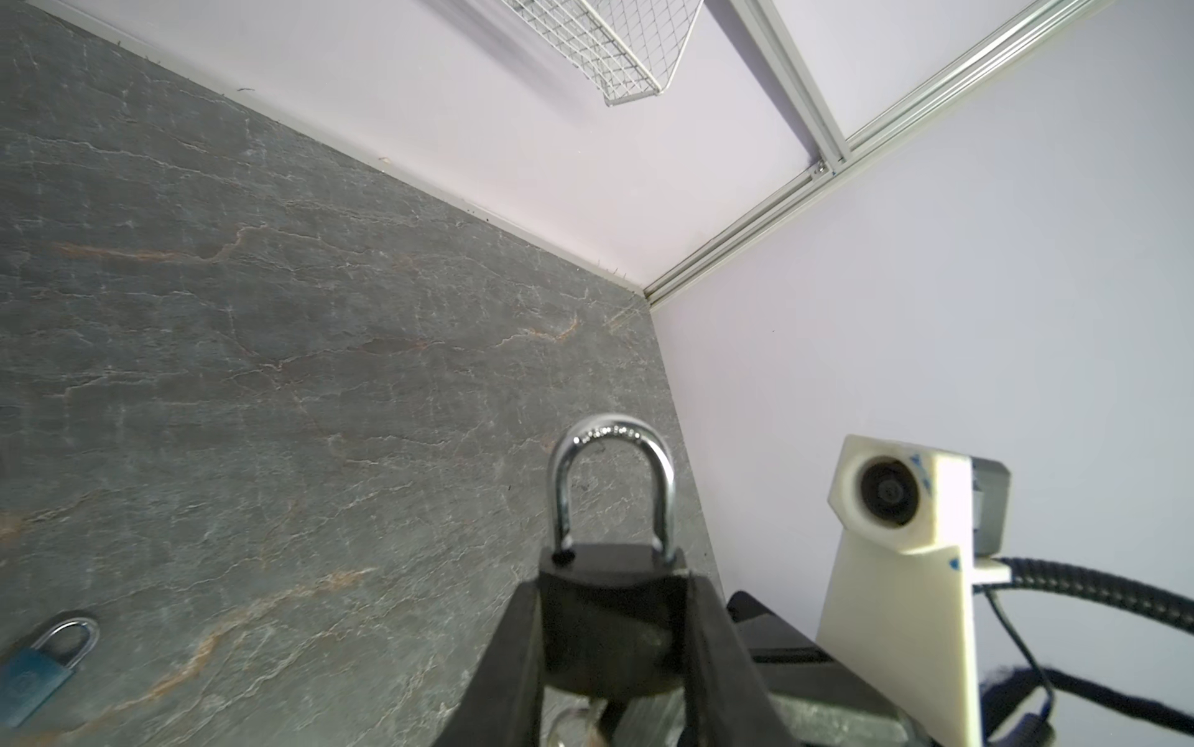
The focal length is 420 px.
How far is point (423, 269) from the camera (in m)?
0.48
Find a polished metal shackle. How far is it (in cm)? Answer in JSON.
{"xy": [603, 426], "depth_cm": 8.3}
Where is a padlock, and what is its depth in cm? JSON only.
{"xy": [611, 589], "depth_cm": 8.4}
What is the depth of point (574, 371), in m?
0.60
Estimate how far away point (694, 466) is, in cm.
73.2
